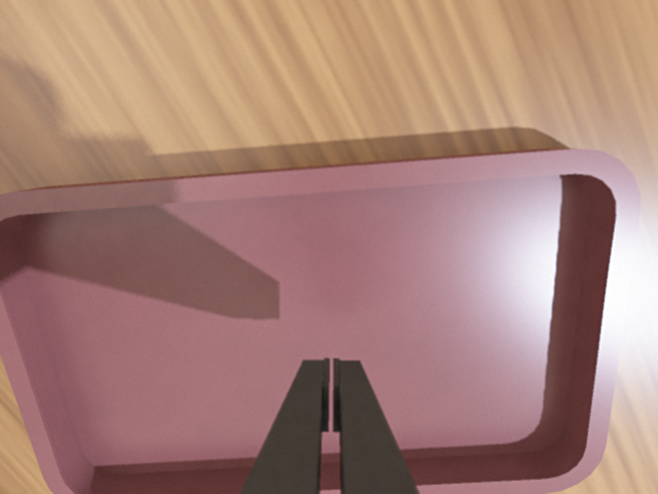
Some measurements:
the tray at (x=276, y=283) left-right relation to gripper ... Left.
lateral correction for the spot at (x=155, y=452) ... Left.
the spot at (x=154, y=223) offset from gripper (L/R) ... Left by 64 millimetres.
Image up/down needed from the tool axis for the tray ... Up.
side offset from the jaws to the spot at (x=635, y=338) ... Right by 121 millimetres.
